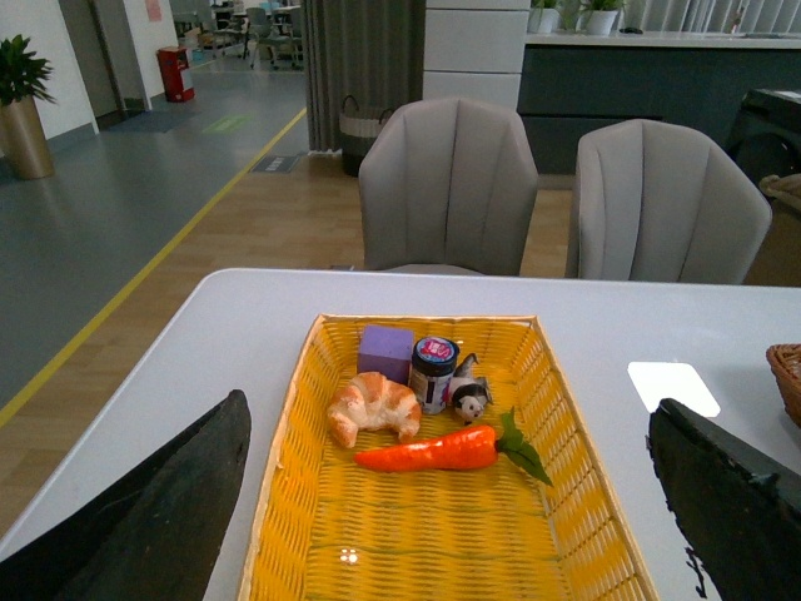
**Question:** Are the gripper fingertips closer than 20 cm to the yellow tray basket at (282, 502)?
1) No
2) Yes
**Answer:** 1

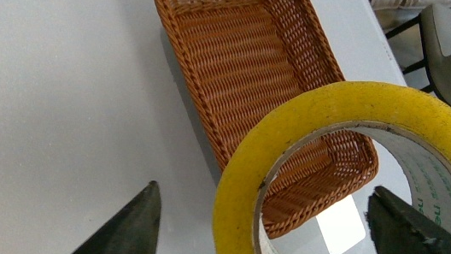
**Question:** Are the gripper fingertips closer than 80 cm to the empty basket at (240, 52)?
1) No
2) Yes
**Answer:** 2

